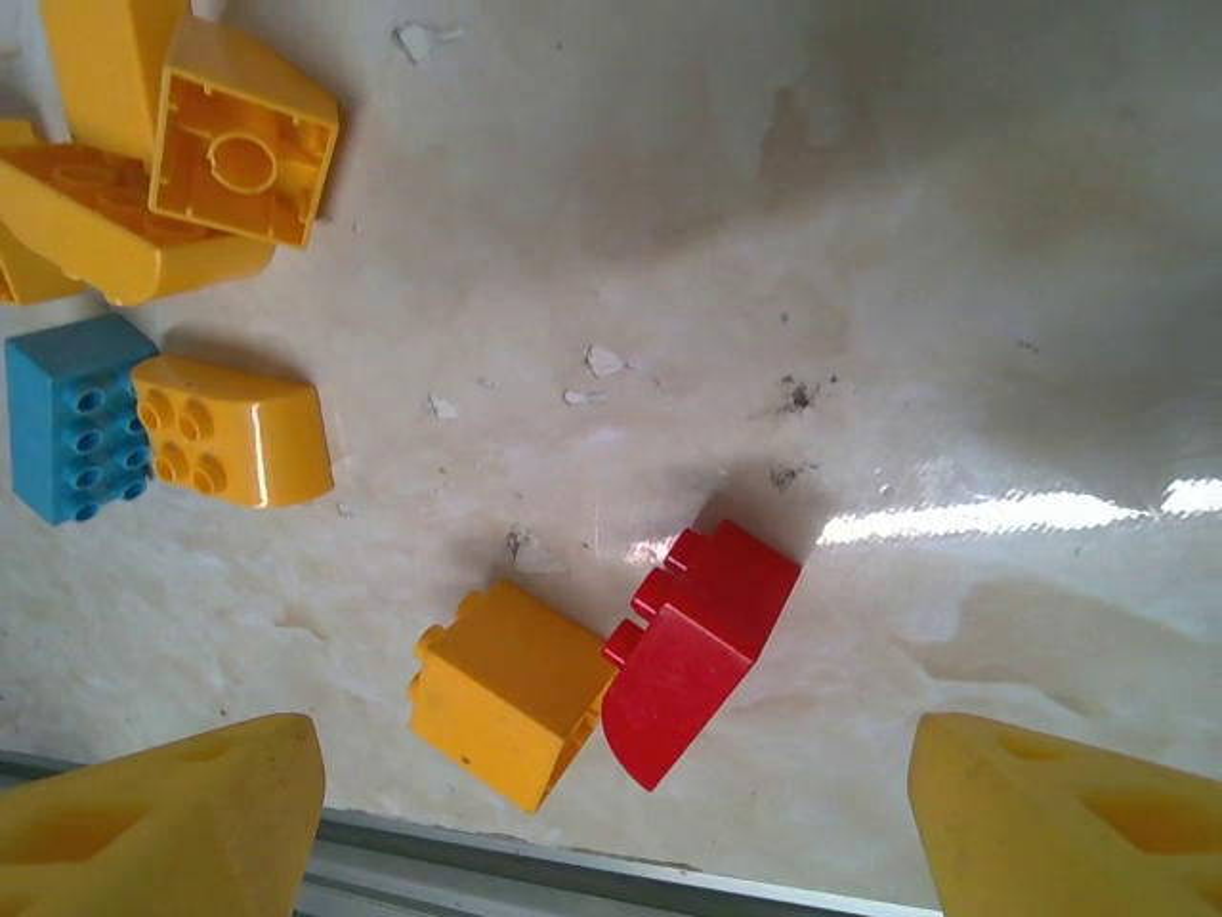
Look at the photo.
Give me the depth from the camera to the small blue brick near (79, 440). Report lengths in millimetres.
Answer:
approximately 223 millimetres
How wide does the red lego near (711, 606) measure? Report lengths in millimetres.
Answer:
approximately 24 millimetres
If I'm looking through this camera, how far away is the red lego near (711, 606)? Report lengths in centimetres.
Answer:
approximately 13.5 centimetres
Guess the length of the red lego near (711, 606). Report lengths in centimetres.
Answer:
approximately 5.1 centimetres
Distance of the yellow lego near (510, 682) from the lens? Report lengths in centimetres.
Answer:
approximately 17.0 centimetres
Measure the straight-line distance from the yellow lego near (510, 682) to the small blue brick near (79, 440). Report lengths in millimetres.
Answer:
approximately 157 millimetres
